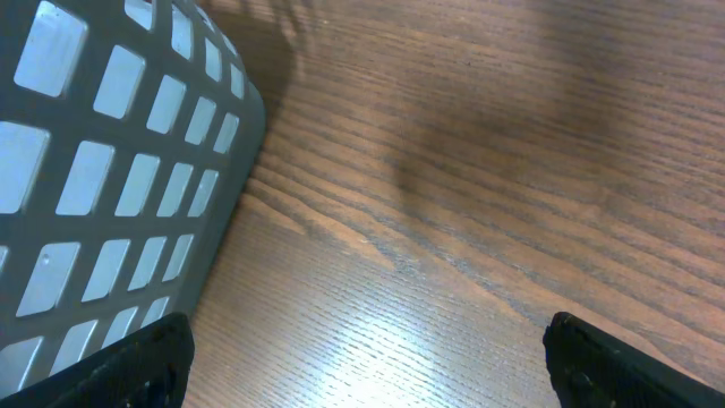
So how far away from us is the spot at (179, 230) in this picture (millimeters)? Approximately 184 millimeters.
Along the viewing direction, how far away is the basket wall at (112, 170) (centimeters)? Estimated at 12.9 centimeters.
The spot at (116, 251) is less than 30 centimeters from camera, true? yes
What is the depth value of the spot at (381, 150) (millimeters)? 224 millimeters or so.
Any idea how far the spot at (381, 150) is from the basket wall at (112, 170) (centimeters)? The distance is about 13.9 centimeters.
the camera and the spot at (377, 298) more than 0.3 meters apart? no
